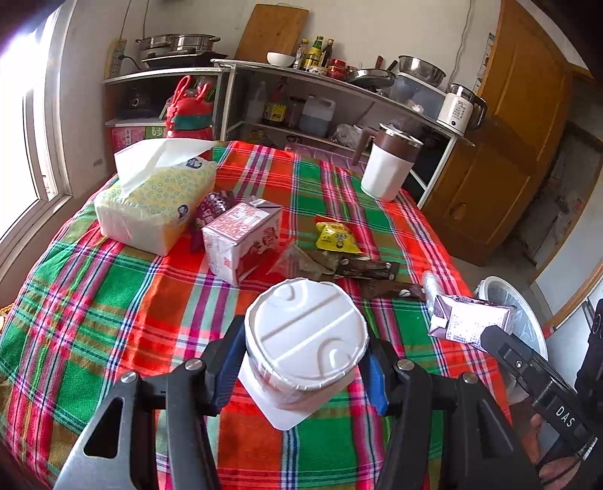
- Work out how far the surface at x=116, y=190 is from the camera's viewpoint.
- Roughly 0.170 m from the viewpoint.
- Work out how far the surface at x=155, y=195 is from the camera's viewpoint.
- Roughly 0.193 m from the viewpoint.
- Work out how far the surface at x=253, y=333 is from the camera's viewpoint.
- Roughly 0.081 m from the viewpoint.
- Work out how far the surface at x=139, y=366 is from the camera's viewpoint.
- Roughly 0.127 m from the viewpoint.
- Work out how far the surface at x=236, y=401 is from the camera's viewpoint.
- Roughly 0.132 m from the viewpoint.
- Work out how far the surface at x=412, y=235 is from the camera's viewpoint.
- Roughly 0.351 m from the viewpoint.
